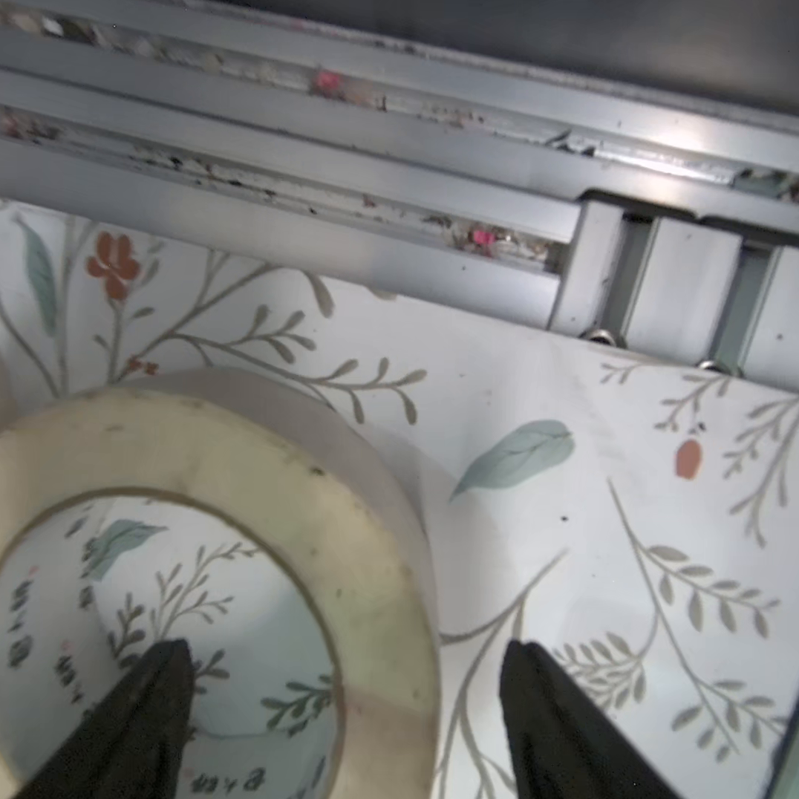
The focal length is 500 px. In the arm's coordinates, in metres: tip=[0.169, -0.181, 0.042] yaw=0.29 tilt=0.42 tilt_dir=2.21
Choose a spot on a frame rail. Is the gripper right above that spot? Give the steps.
Frame rail: pixel (354, 203)
Where the gripper would land: (356, 671)
Gap right in the picture ≈ -0.011 m
Gap up in the picture ≈ 0.097 m
Picture right, in the arm's axes = (cos(yaw), sin(yaw)) = (cos(0.29), sin(0.29)) = (0.958, 0.286)
Picture up, in the arm's axes = (-sin(yaw), cos(yaw)) = (-0.286, 0.958)
Move = gap right × picture right + gap up × picture up = -0.011 × (0.958, 0.286) + 0.097 × (-0.286, 0.958) = (-0.038, 0.090) m
Goal = tip + move = (0.169, -0.181) + (-0.038, 0.090) = (0.131, -0.091) m
Length of the move = √((-0.038)² + 0.090²) = 0.098 m
Lined up (within 0.02 m)? 0.098 ≥ 0.02, so no
